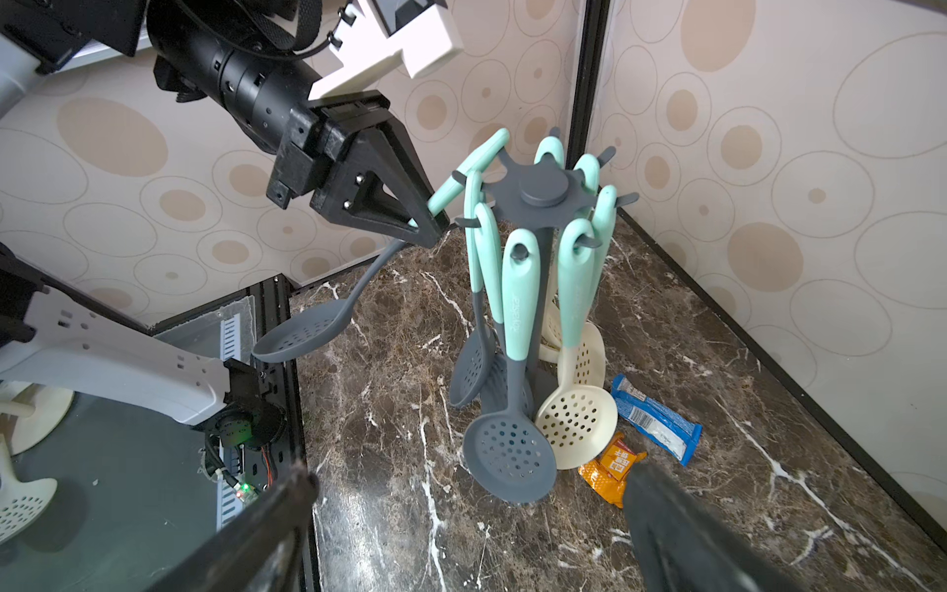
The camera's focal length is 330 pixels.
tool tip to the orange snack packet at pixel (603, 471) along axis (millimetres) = 240
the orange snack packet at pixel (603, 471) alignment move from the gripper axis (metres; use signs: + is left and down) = [-0.18, 0.31]
